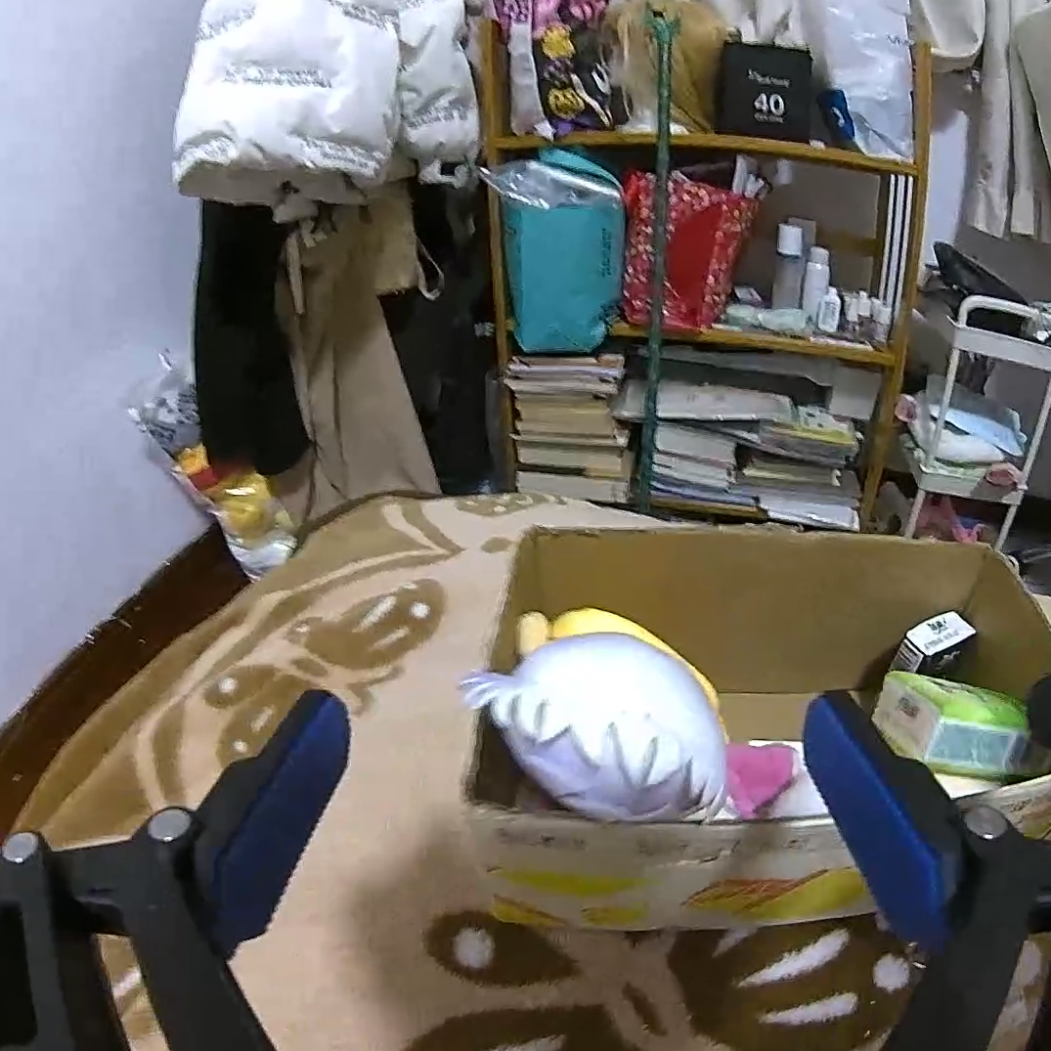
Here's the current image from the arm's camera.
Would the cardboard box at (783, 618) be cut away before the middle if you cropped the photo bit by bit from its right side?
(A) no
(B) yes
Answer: B
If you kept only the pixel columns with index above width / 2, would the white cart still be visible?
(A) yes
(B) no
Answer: A
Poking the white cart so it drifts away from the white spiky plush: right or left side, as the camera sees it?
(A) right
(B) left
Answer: B
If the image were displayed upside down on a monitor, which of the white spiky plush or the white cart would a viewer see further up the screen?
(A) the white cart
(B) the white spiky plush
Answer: B
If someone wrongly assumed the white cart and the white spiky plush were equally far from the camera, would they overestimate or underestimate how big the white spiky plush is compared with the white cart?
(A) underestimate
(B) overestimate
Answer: B
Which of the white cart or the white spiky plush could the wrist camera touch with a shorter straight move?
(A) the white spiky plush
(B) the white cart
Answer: A
